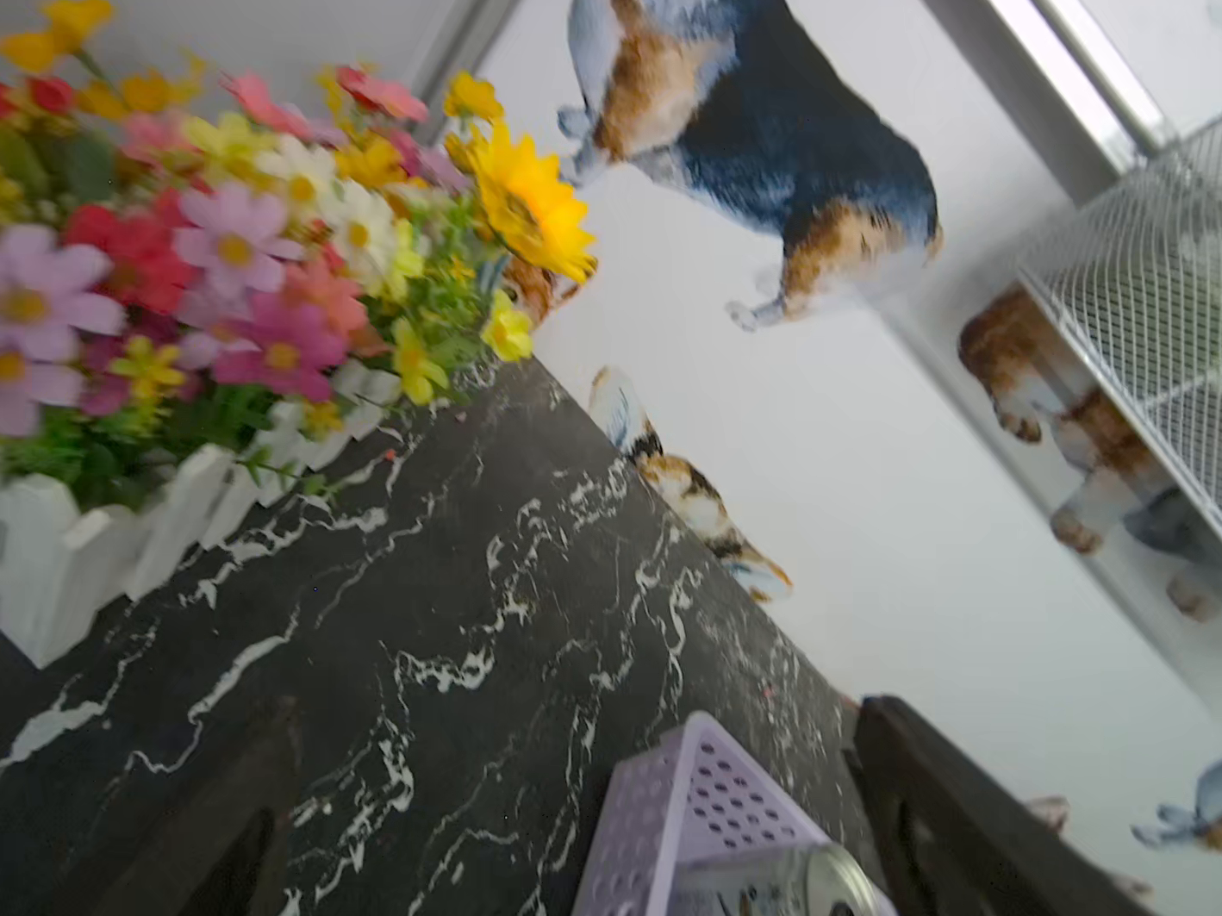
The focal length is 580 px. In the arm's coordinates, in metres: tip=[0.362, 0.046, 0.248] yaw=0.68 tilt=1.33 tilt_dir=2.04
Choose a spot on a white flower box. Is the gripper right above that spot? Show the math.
White flower box: pixel (55, 557)
Going straight down, the gripper lands at: (191, 894)
Offset right in the image ~ -0.090 m
Offset up in the image ~ 0.062 m
Image right, in the arm's axes = (cos(yaw), sin(yaw)) = (cos(0.68), sin(0.68)) = (0.778, 0.629)
Image up, in the arm's axes = (-sin(yaw), cos(yaw)) = (-0.629, 0.778)
Move = offset right * image right + offset up * image up = -0.090 * (0.778, 0.629) + 0.062 * (-0.629, 0.778) = (-0.109, -0.008) m
Goal = tip + move = (0.362, 0.046) + (-0.109, -0.008) = (0.253, 0.038) m
Distance to move = sqrt((-0.109)**2 + (-0.008)**2) = 0.109 m
Lined up (within 0.02 m)? 0.109 >= 0.02, so no
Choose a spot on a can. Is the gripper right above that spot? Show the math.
Can: pixel (802, 888)
Going straight down, the gripper lands at: (191, 894)
Offset right in the image ~ 0.198 m
Offset up in the image ~ 0.002 m
Image right, in the arm's axes = (cos(yaw), sin(yaw)) = (cos(0.68), sin(0.68)) = (0.778, 0.629)
Image up, in the arm's axes = (-sin(yaw), cos(yaw)) = (-0.629, 0.778)
Move = offset right * image right + offset up * image up = 0.198 * (0.778, 0.629) + 0.002 * (-0.629, 0.778) = (0.153, 0.126) m
Goal = tip + move = (0.362, 0.046) + (0.153, 0.126) = (0.515, 0.172) m
Distance to move = sqrt(0.153**2 + 0.126**2) = 0.198 m
Lined up (within 0.02 m)? 0.198 >= 0.02, so no
